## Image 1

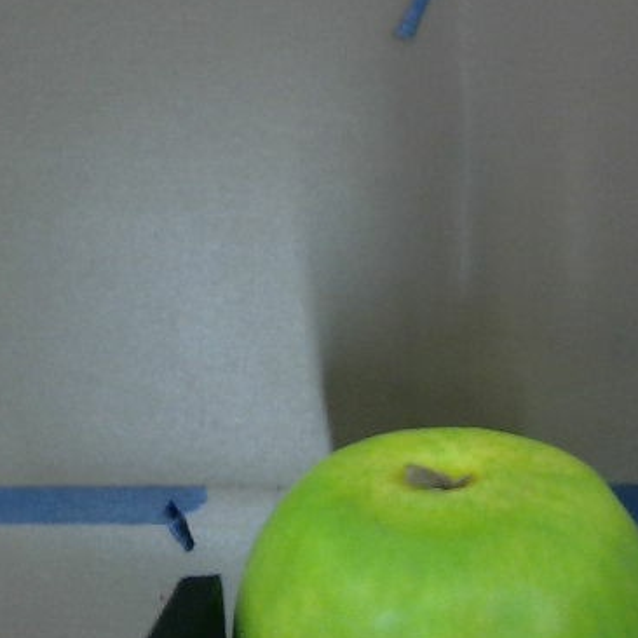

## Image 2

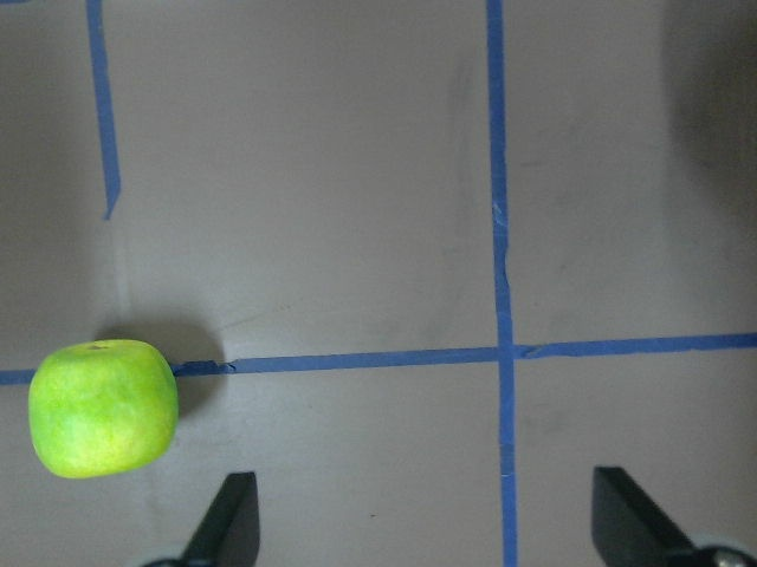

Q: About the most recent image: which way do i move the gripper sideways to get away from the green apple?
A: right
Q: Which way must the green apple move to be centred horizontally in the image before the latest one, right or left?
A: left
